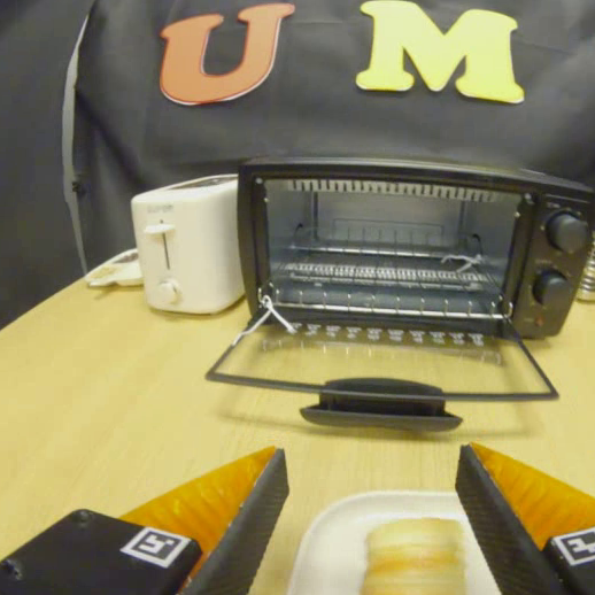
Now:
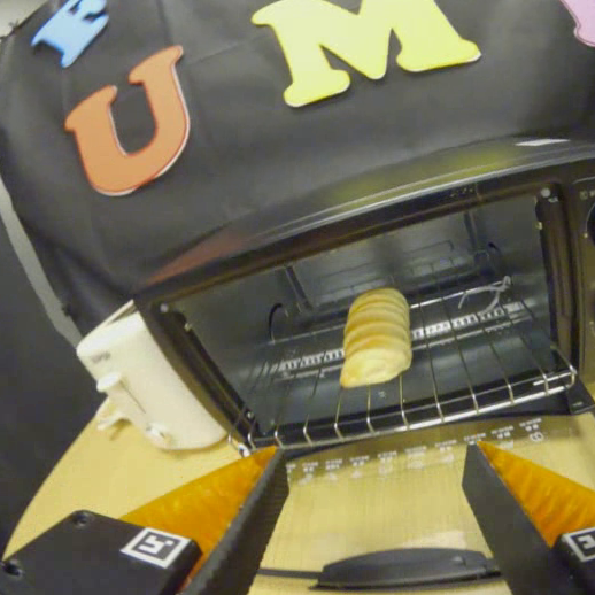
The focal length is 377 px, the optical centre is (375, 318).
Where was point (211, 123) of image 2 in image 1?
[288, 76]
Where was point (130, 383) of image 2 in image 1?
[174, 236]
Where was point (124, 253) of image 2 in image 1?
[158, 152]
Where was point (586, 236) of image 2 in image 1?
[542, 229]
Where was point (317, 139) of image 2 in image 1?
[365, 119]
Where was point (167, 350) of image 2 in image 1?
[241, 212]
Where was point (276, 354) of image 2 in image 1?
[295, 256]
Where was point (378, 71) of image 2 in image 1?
[438, 85]
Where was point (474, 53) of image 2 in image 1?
[519, 97]
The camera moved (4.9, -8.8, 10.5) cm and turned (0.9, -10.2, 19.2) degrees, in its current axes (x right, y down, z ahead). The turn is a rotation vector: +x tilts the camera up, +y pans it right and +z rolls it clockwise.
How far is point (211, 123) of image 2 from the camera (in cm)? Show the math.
In image 1: (288, 76)
Lens distortion: too large to triangulate
Estimated depth ≈ 53.3 cm
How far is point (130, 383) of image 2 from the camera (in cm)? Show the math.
In image 1: (174, 236)
Lens distortion: too large to triangulate
Estimated depth ≈ 27.7 cm
